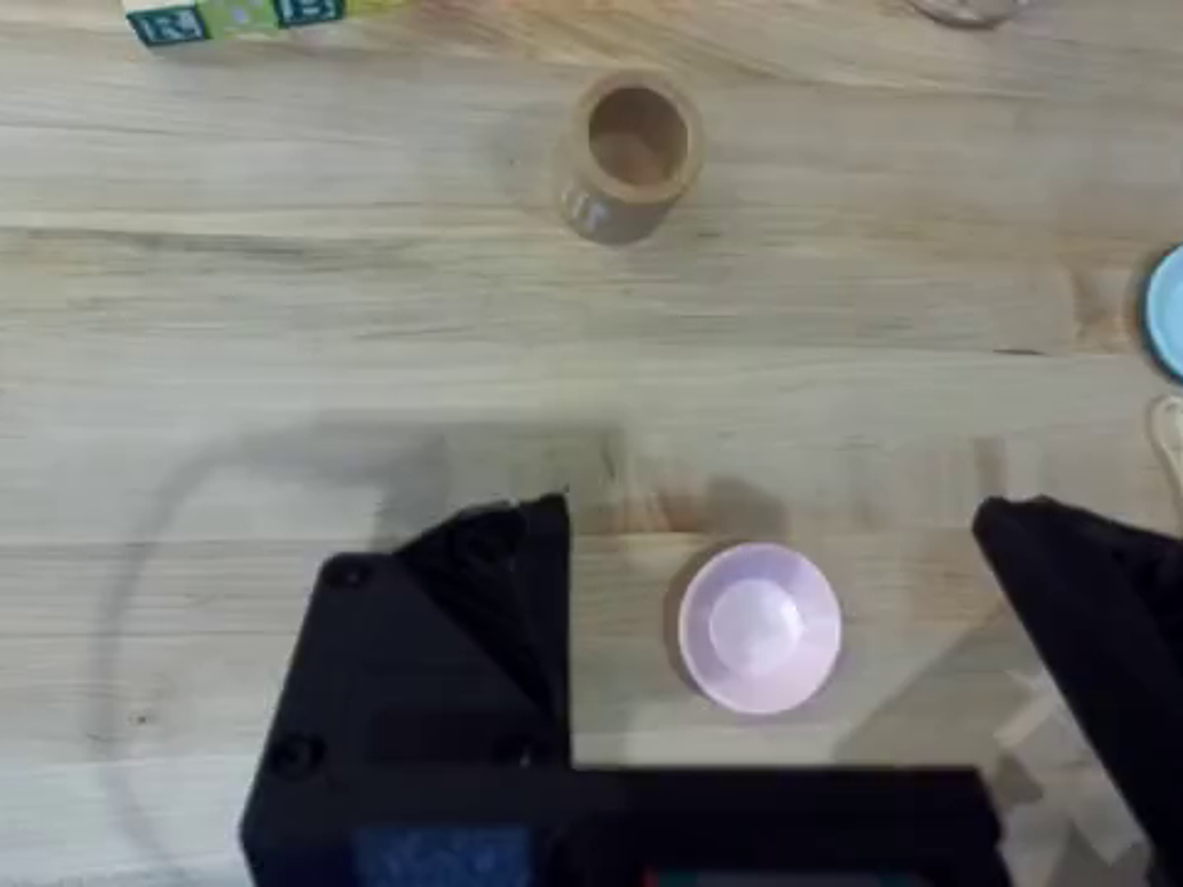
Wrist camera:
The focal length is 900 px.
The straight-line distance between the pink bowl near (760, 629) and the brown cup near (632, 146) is 23.5 centimeters.
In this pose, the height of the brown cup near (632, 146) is 6.0 centimeters.
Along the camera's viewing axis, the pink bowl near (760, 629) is 42.7 centimeters out.
